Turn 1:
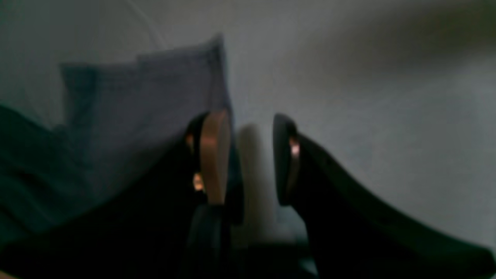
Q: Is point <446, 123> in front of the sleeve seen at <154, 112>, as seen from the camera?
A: yes
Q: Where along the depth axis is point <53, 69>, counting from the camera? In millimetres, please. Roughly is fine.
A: 206
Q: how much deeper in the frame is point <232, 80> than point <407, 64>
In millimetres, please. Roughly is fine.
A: 31
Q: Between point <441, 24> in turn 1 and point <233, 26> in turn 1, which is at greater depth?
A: point <233, 26> in turn 1
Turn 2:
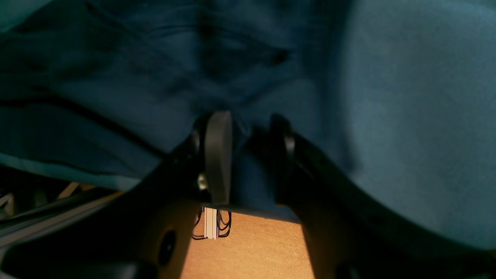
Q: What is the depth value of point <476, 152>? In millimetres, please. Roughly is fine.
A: 141
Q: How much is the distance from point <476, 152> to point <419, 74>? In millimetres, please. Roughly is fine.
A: 65
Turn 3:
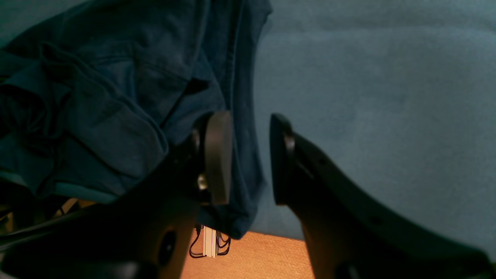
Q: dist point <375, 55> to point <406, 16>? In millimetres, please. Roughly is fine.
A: 34
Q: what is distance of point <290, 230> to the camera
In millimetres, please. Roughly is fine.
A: 177
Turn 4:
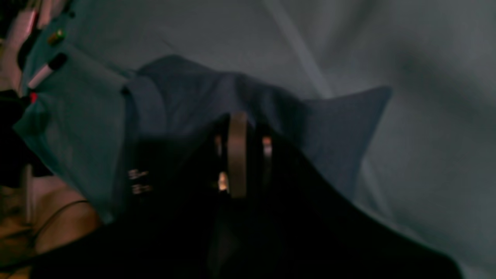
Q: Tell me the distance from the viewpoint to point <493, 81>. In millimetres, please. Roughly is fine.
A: 106
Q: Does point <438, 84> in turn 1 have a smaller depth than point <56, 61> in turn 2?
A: yes
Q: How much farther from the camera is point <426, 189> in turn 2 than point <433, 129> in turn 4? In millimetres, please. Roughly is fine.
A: 35
